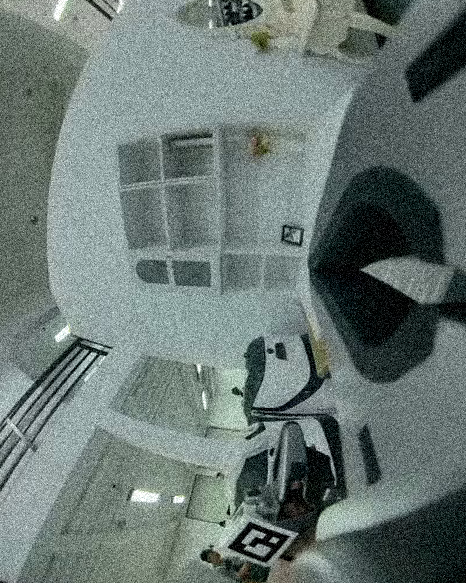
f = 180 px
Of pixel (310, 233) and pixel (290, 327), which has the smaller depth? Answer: pixel (310, 233)
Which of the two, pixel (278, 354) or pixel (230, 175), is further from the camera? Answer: pixel (278, 354)
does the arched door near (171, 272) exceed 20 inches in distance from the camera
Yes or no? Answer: yes
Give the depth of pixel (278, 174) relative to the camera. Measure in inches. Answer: 37.7 inches
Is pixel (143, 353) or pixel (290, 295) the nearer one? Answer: pixel (290, 295)
